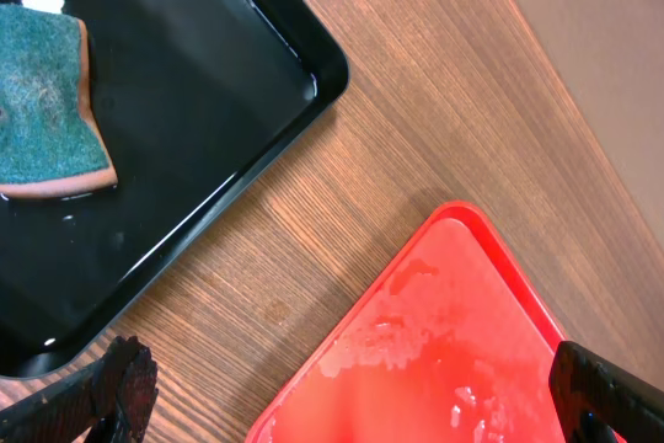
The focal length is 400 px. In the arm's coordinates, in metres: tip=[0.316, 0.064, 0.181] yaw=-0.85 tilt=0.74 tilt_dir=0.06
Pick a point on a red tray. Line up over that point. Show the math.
Red tray: pixel (427, 368)
Going straight down, the gripper lands at: (207, 299)
Offset right in the picture ~ 0.184 m
Offset up in the picture ~ -0.066 m
Picture right, in the arm's axes = (cos(yaw), sin(yaw)) = (cos(-0.85), sin(-0.85)) = (0.660, -0.751)
Picture up, in the arm's axes = (-sin(yaw), cos(yaw)) = (0.751, 0.660)
Move = offset right * picture right + offset up * picture up = 0.184 * (0.660, -0.751) + (-0.066) * (0.751, 0.660) = (0.072, -0.182) m
Goal = tip + move = (0.316, 0.064) + (0.072, -0.182) = (0.388, -0.118) m
Distance to move = sqrt(0.072**2 + (-0.182)**2) = 0.196 m
Already lined up (within 0.02 m)? 0.196 >= 0.02, so no
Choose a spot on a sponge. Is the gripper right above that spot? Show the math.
Sponge: pixel (47, 160)
Going straight down, the gripper lands at: (207, 299)
Offset right in the picture ~ -0.086 m
Offset up in the picture ~ 0.074 m
Picture right, in the arm's axes = (cos(yaw), sin(yaw)) = (cos(-0.85), sin(-0.85)) = (0.660, -0.751)
Picture up, in the arm's axes = (-sin(yaw), cos(yaw)) = (0.751, 0.660)
Move = offset right * picture right + offset up * picture up = -0.086 * (0.660, -0.751) + 0.074 * (0.751, 0.660) = (-0.001, 0.113) m
Goal = tip + move = (0.316, 0.064) + (-0.001, 0.113) = (0.315, 0.177) m
Distance to move = sqrt((-0.001)**2 + 0.113**2) = 0.113 m
Lined up (within 0.02 m)? 0.113 >= 0.02, so no
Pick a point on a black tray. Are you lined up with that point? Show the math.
Black tray: pixel (219, 71)
Going straight down, the gripper lands at: (207, 299)
Offset right in the picture ~ 0.000 m
Offset up in the picture ~ 0.157 m
Picture right, in the arm's axes = (cos(yaw), sin(yaw)) = (cos(-0.85), sin(-0.85)) = (0.660, -0.751)
Picture up, in the arm's axes = (-sin(yaw), cos(yaw)) = (0.751, 0.660)
Move = offset right * picture right + offset up * picture up = 0.000 * (0.660, -0.751) + 0.157 * (0.751, 0.660) = (0.118, 0.104) m
Goal = tip + move = (0.316, 0.064) + (0.118, 0.104) = (0.434, 0.168) m
Distance to move = sqrt(0.118**2 + 0.104**2) = 0.157 m
Lined up (within 0.02 m)? 0.157 >= 0.02, so no
